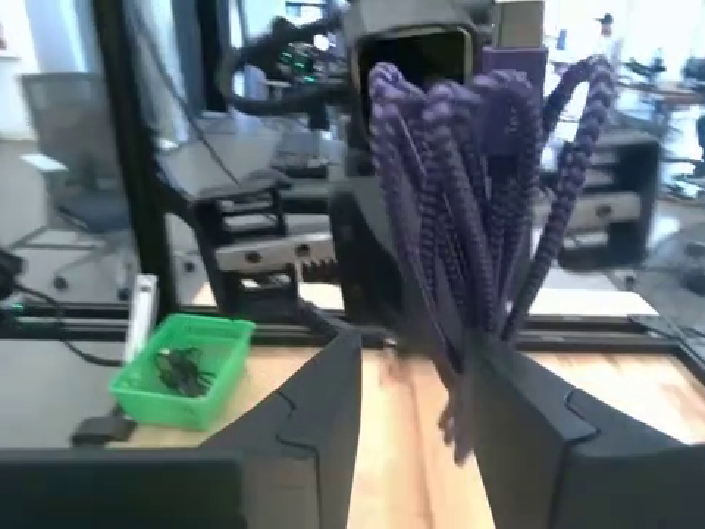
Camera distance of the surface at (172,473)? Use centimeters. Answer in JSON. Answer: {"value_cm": 3.5}
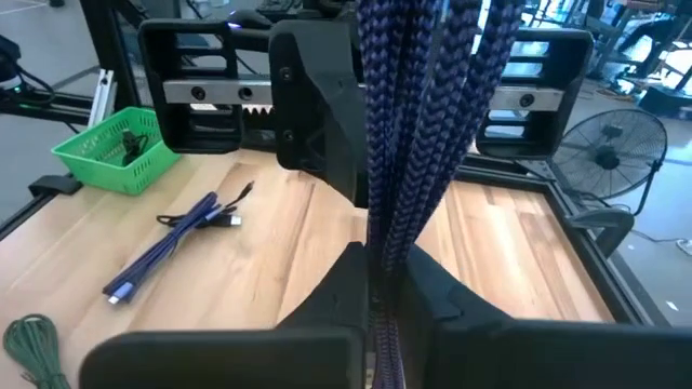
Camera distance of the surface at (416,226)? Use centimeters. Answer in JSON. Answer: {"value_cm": 8.4}
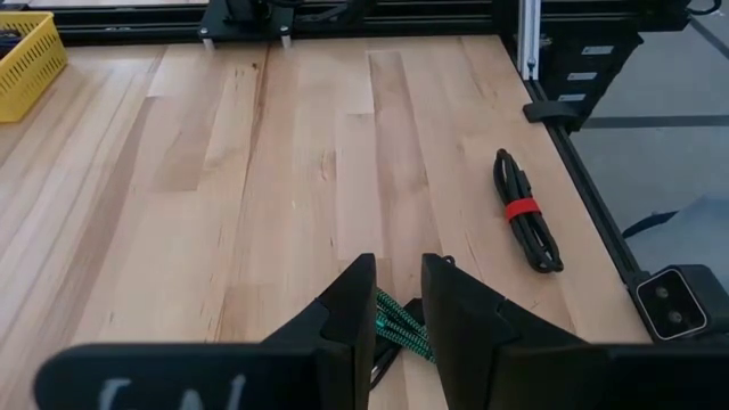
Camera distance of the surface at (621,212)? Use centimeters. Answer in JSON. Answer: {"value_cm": 134.1}
